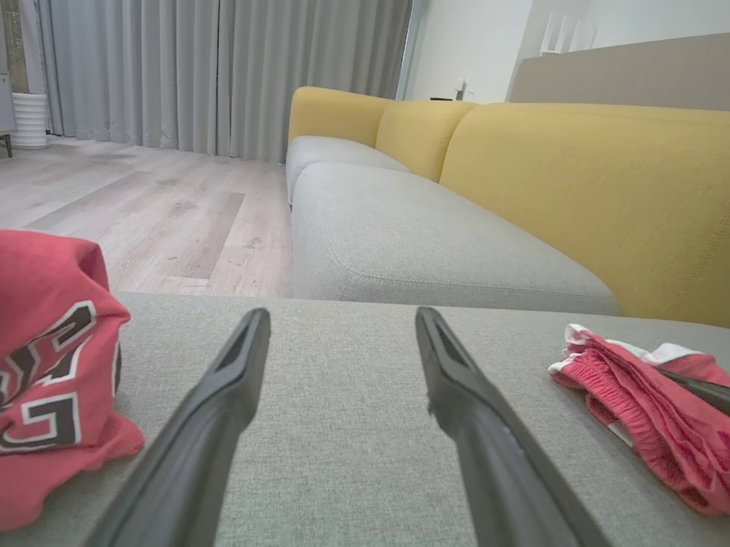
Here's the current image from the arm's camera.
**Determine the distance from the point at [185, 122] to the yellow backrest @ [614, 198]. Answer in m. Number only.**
3.29

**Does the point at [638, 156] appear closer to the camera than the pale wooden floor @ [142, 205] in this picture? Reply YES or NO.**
YES

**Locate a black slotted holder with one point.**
not visible

